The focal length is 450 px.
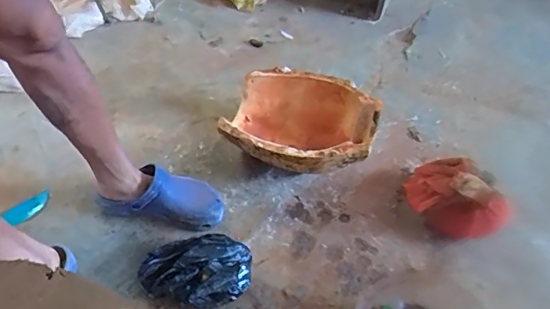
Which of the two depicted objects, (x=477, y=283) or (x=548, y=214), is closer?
(x=477, y=283)

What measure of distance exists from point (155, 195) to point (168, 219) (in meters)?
0.071

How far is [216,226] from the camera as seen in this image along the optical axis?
0.926 m

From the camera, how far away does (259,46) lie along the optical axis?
1383 mm

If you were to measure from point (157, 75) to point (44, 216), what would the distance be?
0.491m

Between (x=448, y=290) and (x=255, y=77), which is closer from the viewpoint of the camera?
(x=448, y=290)

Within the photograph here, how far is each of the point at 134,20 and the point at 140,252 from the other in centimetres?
85.1

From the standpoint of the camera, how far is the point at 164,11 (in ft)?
4.745

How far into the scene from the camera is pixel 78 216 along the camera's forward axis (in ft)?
3.074

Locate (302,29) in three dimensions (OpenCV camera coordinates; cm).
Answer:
(8.6, -39.5, 143.3)

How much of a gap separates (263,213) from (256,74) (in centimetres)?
35.1

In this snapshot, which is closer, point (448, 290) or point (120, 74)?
point (448, 290)

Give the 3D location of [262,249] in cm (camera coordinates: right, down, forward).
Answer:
(-2.5, 19.2, 90.9)

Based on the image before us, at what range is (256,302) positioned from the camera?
0.841 metres

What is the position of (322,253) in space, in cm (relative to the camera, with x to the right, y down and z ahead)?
(9.5, 20.0, 92.3)

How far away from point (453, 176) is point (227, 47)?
76.0 centimetres

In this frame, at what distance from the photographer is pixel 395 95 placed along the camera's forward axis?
1283mm

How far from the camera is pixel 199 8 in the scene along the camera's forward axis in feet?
4.934

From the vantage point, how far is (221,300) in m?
0.816

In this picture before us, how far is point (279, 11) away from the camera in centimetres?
148.7

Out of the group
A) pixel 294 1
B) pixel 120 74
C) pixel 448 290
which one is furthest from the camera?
pixel 294 1

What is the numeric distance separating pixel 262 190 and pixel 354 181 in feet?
0.720

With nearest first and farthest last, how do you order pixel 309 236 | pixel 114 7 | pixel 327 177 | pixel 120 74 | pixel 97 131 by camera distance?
pixel 97 131
pixel 309 236
pixel 327 177
pixel 120 74
pixel 114 7
